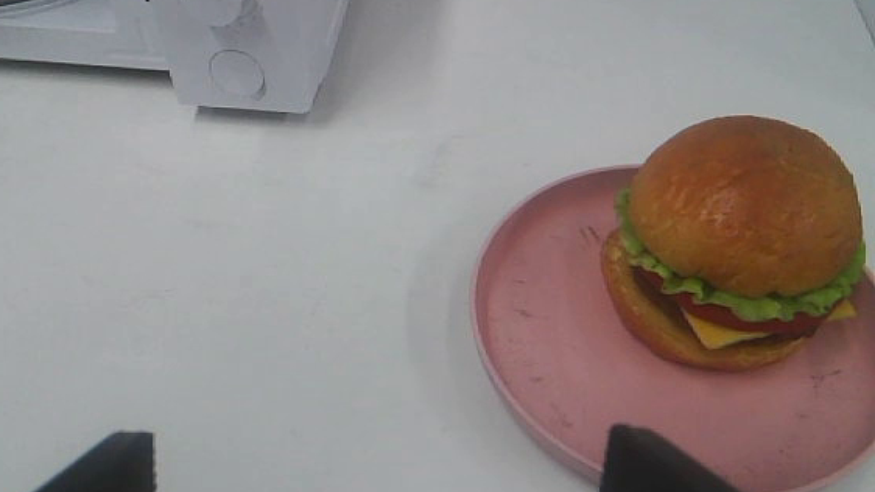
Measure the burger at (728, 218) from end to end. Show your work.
Physical span ≈ 12.4 cm
Edges: (717, 119), (746, 370)
Apparent span = √((746 - 717)² + (370 - 119)²) = 253 px
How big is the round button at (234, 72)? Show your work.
Physical span ≈ 3.3 cm
Edges: (211, 69), (263, 77)
Apparent span = √((263 - 211)² + (77 - 69)²) = 53 px
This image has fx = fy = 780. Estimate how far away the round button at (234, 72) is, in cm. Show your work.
Distance = focal length × physical span / apparent span = 780 × 3.3 / 53 = 48.6 cm
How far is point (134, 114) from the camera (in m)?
0.547
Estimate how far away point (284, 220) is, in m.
0.482
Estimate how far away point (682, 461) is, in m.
0.104
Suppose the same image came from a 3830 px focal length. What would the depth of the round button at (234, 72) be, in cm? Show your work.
Distance = focal length × physical span / apparent span = 3830 × 3.3 / 53 = 238.5 cm
